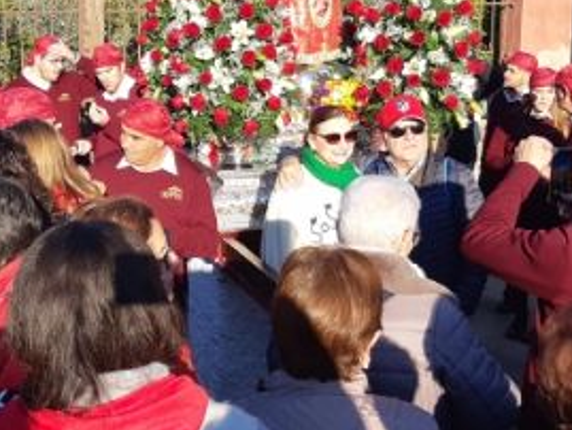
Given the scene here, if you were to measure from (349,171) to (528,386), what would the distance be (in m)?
2.08

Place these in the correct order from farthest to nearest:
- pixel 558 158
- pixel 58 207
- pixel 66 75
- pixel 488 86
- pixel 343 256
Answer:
pixel 488 86
pixel 66 75
pixel 558 158
pixel 58 207
pixel 343 256

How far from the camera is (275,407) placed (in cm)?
251

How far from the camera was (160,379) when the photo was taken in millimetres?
2049

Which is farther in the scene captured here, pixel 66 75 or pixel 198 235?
pixel 66 75

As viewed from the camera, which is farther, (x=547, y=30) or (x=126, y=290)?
(x=547, y=30)

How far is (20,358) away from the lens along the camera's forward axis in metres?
2.05

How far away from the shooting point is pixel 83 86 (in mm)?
8562

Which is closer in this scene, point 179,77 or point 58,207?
point 58,207

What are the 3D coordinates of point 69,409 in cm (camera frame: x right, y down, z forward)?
(-40, 36, 201)

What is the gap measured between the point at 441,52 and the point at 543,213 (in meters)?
1.82

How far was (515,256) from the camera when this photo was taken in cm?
355

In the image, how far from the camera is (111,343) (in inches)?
78.7

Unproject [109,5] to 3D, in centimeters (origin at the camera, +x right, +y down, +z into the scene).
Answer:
(-236, -281, 1455)

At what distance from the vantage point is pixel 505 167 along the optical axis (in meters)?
7.00

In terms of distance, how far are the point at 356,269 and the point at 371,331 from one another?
0.50ft

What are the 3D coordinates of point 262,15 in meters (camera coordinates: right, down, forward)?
(-0.17, -1.41, 7.81)

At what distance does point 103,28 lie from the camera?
1282 cm

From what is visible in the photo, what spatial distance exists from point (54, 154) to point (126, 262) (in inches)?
98.6

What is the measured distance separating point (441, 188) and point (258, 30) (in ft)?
9.83

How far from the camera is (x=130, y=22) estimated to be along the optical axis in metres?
14.5

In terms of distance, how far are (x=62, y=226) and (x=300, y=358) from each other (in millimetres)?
745

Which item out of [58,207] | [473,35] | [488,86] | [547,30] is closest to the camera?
[58,207]
